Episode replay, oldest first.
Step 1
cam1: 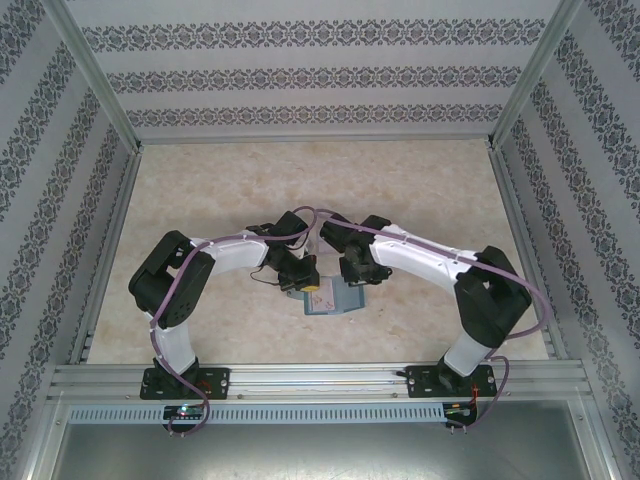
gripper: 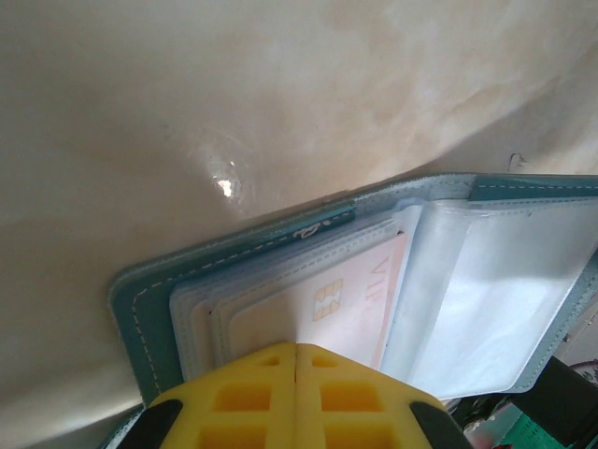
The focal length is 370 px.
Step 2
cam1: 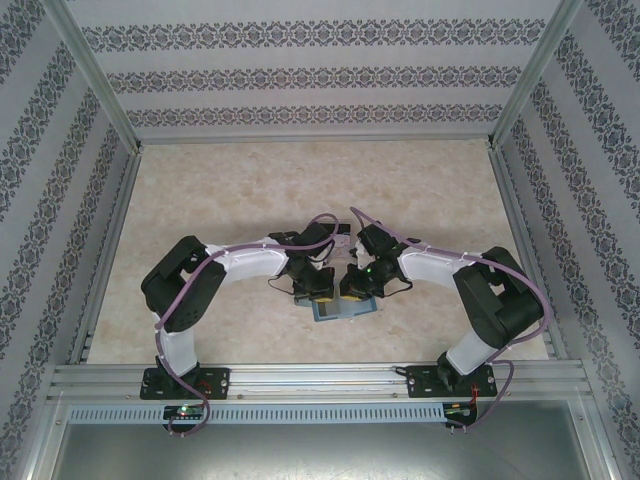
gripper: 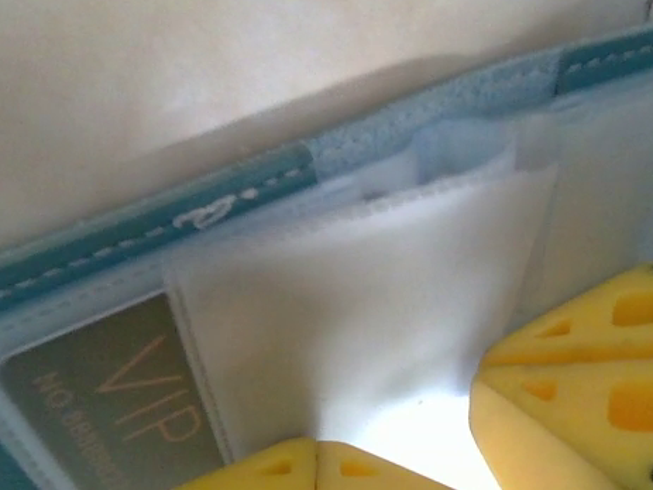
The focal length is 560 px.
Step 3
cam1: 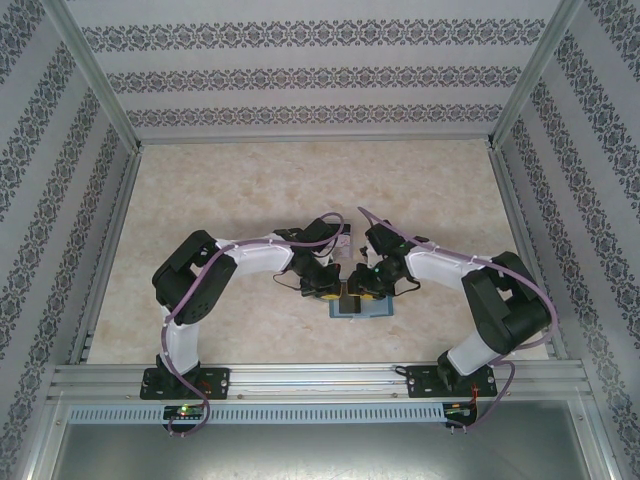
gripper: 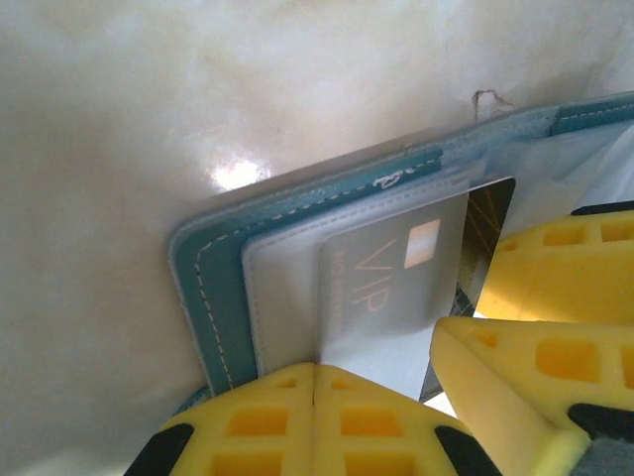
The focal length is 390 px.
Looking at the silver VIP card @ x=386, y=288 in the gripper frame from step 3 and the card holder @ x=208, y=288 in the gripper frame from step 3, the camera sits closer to the card holder.
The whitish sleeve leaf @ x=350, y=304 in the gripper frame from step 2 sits 3.2 inches from the camera.
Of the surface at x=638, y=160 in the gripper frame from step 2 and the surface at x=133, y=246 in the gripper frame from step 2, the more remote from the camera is the surface at x=638, y=160 in the gripper frame from step 2.
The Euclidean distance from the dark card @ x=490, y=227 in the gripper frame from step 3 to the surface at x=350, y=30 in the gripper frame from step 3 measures 2.6 inches.
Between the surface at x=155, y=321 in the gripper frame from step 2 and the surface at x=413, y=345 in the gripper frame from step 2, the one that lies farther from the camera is the surface at x=413, y=345 in the gripper frame from step 2.
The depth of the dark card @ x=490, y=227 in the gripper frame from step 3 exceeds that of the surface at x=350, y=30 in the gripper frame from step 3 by 1.6 inches.
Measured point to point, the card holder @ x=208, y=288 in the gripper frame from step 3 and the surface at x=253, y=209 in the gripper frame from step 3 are 0.6 inches apart.
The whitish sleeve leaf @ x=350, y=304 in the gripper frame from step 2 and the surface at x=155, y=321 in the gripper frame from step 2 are 1.1 inches apart.
